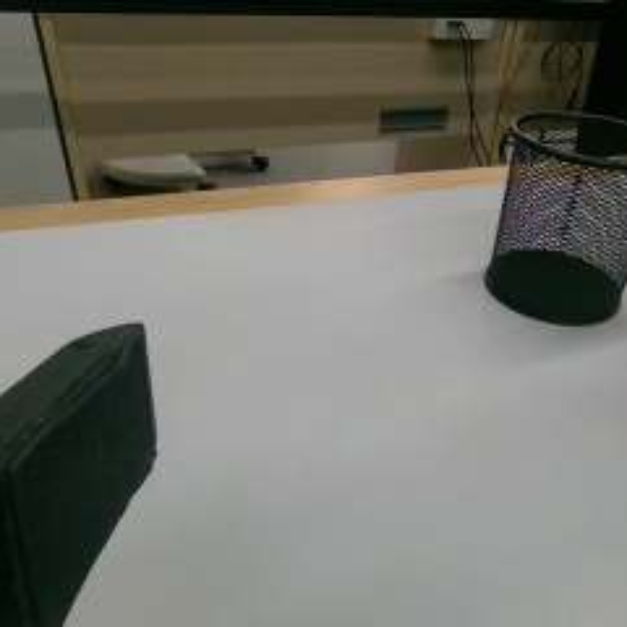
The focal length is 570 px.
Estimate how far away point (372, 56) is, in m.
1.452
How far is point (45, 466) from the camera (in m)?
0.065
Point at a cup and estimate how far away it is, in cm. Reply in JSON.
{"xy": [570, 218], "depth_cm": 29.5}
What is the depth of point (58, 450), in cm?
6.7
